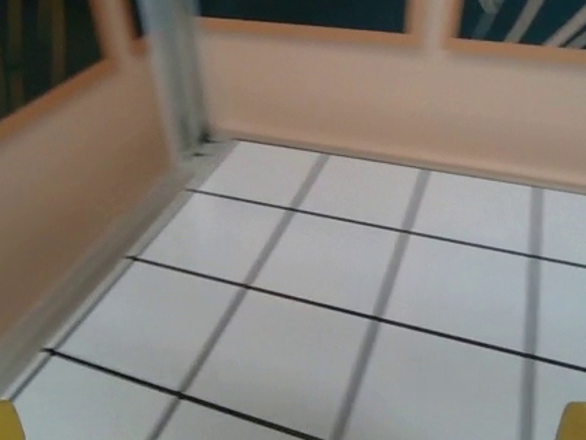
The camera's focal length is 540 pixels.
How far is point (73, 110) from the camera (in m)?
0.46
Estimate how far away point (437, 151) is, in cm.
54.5
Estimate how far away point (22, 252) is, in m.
0.41
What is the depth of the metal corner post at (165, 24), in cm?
56.0
